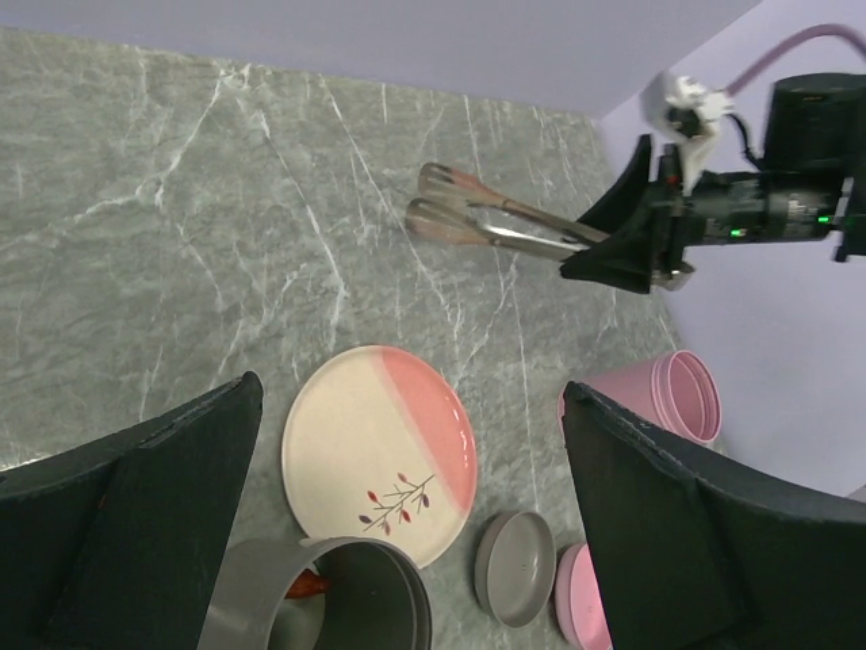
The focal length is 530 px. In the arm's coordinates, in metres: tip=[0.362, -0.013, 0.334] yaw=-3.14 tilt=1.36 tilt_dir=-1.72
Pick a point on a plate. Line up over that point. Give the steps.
Plate: at (380, 463)
Where the gripper would land: (176, 500)
Error right in the picture ≈ 0.167 m
Error up in the picture ≈ 0.047 m
Picture right, in the arm's axes = (cos(yaw), sin(yaw)) = (cos(-3.14), sin(-3.14)) = (-1.000, -0.002)
Picture up, in the arm's axes = (-sin(yaw), cos(yaw)) = (0.002, -1.000)
Move = error right × picture right + error up × picture up = 0.167 × (-1.000, -0.002) + 0.047 × (0.002, -1.000) = (-0.167, -0.047) m
Goal = tip + move = (0.362, -0.013) + (-0.167, -0.047) = (0.195, -0.060) m
Distance to move = √((-0.167)² + (-0.047)²) = 0.173 m
Lined up to begin with (within 0.02 m)? 0.173 ≥ 0.02, so no
